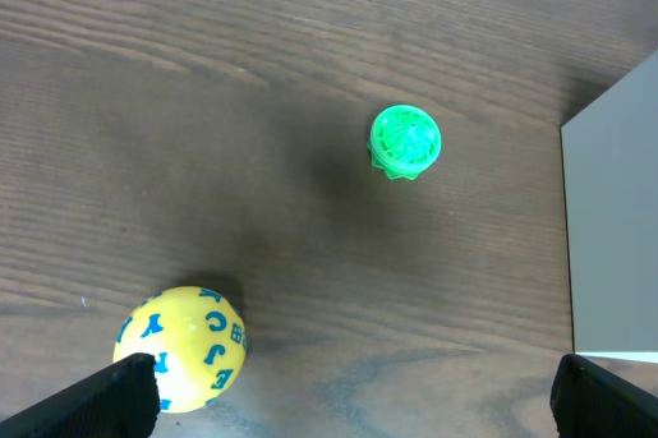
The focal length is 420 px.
**pointing line of jaws within 2 inches of the yellow ball**
no

**The yellow ball — how far ahead of the fingertips along the approach axis? Reply in plain English.**
The remaining forward travel before the fingers are even with the yellow ball is 3.5 inches.

